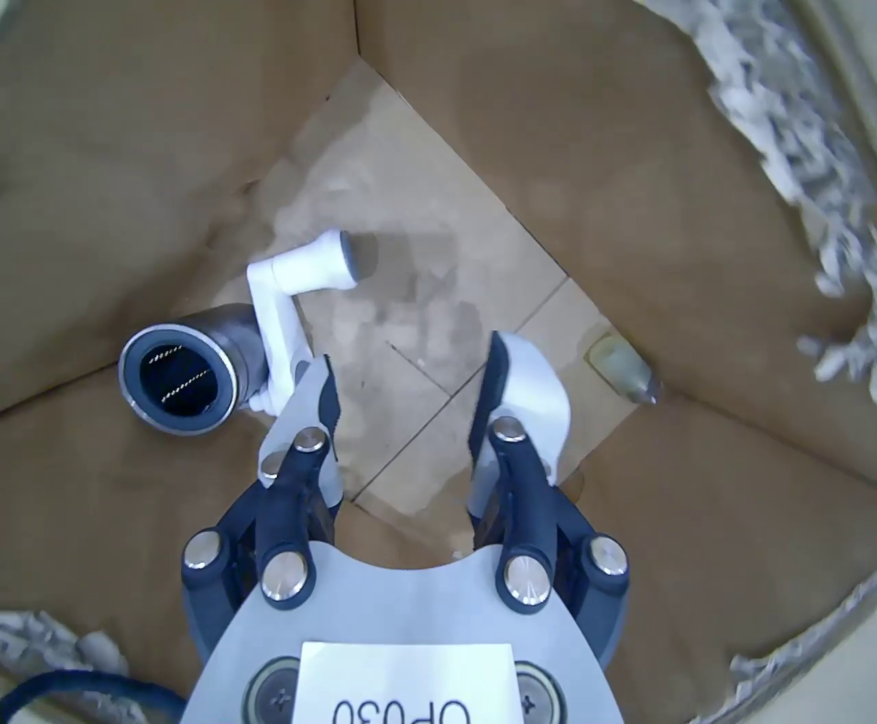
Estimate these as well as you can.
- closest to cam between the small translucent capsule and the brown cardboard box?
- the brown cardboard box
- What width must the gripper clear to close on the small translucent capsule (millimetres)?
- ~28 millimetres
